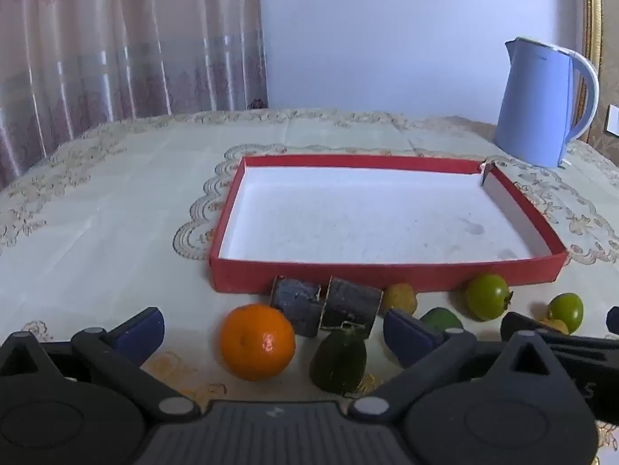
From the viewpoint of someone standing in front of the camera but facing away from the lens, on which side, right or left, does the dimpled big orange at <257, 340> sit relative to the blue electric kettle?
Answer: left
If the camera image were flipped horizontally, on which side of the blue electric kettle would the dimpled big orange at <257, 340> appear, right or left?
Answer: right
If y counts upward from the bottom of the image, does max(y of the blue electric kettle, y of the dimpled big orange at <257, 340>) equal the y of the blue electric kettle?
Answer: yes
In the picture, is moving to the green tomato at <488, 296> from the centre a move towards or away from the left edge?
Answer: away from
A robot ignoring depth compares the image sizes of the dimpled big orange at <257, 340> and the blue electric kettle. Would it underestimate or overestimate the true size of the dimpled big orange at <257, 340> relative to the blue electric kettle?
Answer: overestimate
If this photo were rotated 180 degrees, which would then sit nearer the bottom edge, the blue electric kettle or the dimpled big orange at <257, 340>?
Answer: the blue electric kettle
